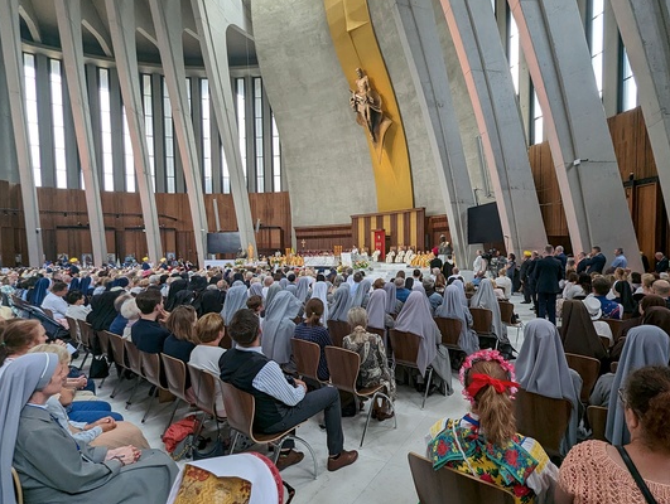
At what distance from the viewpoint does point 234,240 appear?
21.5 metres

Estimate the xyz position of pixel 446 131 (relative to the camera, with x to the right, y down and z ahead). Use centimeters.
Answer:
(411, -439, 1526)

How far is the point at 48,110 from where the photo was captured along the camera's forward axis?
2495cm

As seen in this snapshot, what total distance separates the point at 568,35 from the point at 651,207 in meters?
5.43

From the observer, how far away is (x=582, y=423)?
3.40 metres

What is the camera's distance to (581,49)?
994cm

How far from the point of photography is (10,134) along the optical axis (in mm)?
23680

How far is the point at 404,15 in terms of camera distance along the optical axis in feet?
48.2

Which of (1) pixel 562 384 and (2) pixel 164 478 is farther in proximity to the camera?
(1) pixel 562 384

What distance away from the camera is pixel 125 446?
242cm

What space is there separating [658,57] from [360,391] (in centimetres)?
741

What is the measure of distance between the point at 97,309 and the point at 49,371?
4.36 metres

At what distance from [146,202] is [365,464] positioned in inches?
764

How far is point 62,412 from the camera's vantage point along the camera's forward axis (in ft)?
7.82

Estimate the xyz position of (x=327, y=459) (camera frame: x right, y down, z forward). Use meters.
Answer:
(-0.06, 1.72, 3.36)

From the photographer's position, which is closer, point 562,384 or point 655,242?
point 562,384

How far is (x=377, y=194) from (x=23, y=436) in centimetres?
2169

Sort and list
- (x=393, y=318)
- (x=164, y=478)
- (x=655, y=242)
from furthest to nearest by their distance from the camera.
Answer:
(x=655, y=242) > (x=393, y=318) > (x=164, y=478)

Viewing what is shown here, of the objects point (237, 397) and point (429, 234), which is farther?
point (429, 234)

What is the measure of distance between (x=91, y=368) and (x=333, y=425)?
14.1 feet

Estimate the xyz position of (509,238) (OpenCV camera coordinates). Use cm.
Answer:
(543, -40, 1262)

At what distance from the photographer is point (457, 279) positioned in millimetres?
5973

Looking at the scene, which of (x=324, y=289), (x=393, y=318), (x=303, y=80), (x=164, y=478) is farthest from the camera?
(x=303, y=80)
